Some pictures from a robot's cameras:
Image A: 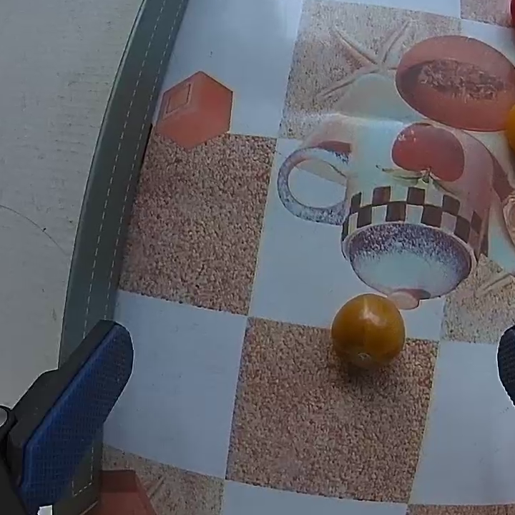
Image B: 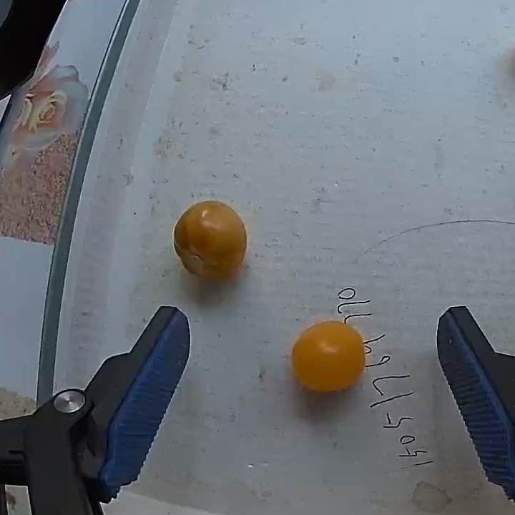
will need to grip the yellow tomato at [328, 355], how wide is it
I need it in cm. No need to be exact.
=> 2
